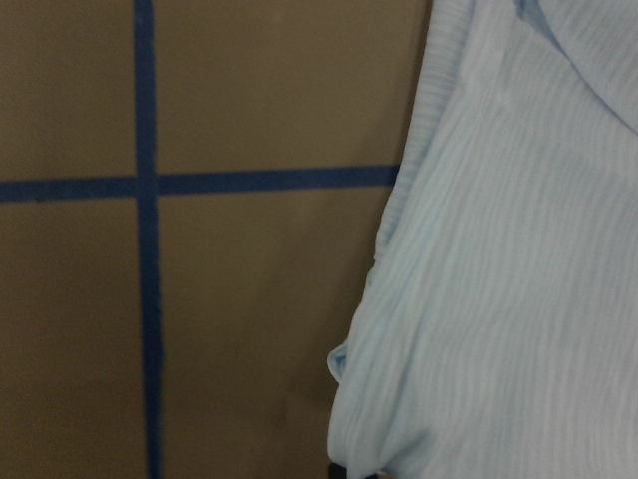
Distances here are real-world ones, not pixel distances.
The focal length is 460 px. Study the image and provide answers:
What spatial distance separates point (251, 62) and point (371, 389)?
0.158m

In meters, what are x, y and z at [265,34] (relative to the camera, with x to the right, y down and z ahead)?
(-0.026, -0.100, 0.224)

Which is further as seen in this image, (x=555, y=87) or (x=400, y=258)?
(x=555, y=87)

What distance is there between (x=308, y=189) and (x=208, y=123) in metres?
0.056

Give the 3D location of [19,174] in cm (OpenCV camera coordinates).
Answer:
(-13.6, -3.1, 21.0)

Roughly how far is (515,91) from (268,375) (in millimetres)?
179

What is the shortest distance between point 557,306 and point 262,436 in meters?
0.146

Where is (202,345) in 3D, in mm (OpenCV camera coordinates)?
(-52, 46, 207)

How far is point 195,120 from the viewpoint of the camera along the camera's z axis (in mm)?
217

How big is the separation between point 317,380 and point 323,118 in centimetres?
12.2

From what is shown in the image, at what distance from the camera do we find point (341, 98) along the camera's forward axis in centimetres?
22.3

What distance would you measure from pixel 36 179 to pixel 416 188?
17.3 cm

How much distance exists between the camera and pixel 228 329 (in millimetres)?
208

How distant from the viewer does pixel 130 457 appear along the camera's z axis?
0.203 meters

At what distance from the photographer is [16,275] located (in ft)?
0.668

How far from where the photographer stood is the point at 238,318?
0.208 metres

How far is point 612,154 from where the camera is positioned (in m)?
0.223

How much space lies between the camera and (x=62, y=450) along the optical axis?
20.2 centimetres

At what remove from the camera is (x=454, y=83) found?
22.2 centimetres

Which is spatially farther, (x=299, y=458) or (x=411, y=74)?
(x=411, y=74)
